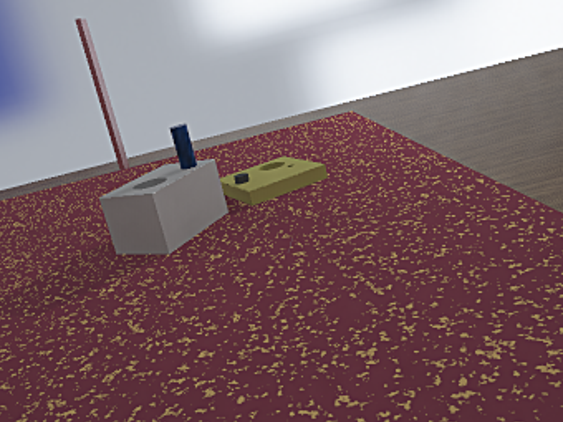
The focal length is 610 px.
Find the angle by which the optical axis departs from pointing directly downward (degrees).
About 73°
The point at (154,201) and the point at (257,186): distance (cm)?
About 15 cm
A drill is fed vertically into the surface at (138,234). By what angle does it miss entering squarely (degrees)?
About 90°
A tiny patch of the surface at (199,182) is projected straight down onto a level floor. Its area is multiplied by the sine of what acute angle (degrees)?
About 0°
